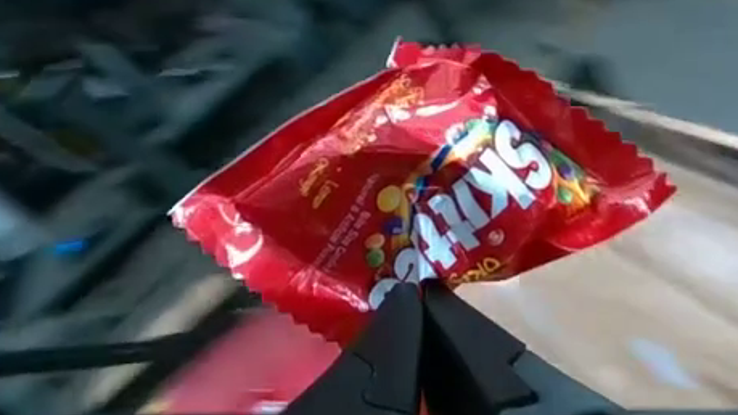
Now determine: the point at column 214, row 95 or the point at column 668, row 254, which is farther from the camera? the point at column 214, row 95
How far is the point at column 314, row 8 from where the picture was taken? approximately 293.7 centimeters
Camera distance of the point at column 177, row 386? approximately 54.1 centimeters
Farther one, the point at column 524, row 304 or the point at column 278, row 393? the point at column 278, row 393
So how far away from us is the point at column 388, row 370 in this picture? approximately 6.8 centimeters
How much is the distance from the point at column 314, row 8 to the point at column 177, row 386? approximately 272.8 centimeters
